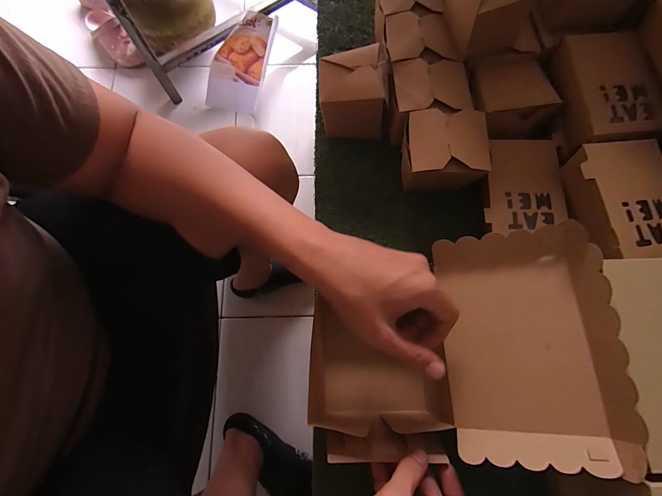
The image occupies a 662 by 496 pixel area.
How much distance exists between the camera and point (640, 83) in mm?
385

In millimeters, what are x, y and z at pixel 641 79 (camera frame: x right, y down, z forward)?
(365, -199, 385)

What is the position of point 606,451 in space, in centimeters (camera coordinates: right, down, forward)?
(22.6, 16.7, 26.8)

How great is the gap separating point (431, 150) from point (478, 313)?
196mm

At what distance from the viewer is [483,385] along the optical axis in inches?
12.62

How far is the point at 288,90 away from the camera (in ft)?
3.620

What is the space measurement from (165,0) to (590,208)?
112.7 cm

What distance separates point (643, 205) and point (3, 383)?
596mm

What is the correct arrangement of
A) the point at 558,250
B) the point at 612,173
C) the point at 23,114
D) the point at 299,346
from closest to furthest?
the point at 23,114, the point at 558,250, the point at 612,173, the point at 299,346

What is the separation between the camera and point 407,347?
281mm

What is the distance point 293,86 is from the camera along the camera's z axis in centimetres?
110.5

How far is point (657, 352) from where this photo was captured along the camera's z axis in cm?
27.1

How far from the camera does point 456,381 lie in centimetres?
33.1

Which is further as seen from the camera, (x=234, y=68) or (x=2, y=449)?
(x=234, y=68)

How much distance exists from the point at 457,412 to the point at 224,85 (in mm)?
1093

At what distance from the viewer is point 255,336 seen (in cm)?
82.9

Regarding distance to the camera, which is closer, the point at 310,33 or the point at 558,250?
the point at 558,250

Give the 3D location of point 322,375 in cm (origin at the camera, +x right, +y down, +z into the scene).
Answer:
(-1.0, 15.5, 39.5)

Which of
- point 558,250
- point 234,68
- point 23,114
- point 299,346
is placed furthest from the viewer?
point 234,68

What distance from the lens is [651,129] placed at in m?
0.373

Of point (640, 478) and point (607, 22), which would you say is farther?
point (607, 22)

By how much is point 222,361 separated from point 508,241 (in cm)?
70.7

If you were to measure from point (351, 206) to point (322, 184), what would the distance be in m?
0.054
